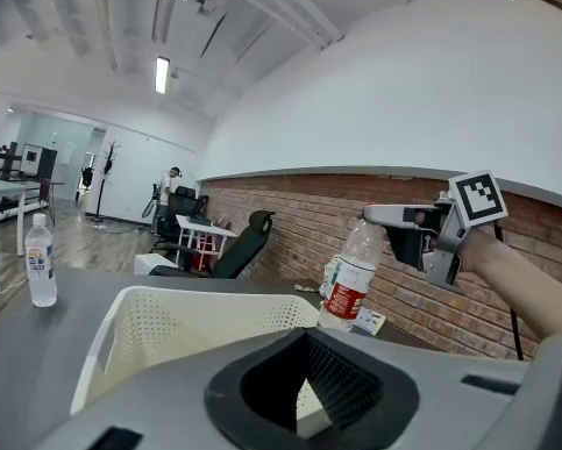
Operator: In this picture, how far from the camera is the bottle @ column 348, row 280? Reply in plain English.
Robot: About 255 mm from the camera.
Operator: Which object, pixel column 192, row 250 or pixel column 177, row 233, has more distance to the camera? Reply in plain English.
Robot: Pixel column 177, row 233.
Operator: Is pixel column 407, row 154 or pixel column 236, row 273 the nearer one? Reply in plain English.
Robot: Pixel column 407, row 154 is closer.
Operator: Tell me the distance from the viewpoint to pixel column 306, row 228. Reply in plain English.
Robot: It's 1173 mm away.
